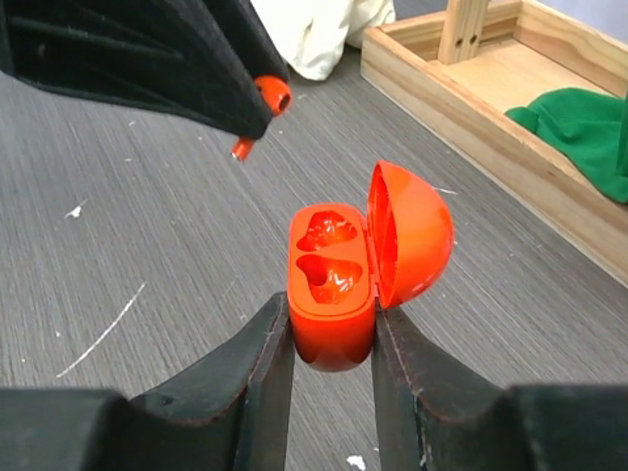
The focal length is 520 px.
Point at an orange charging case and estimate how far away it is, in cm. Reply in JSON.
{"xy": [352, 259], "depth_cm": 12.7}
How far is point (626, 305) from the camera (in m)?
0.359
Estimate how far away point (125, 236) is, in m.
0.376
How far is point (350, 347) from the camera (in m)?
0.117
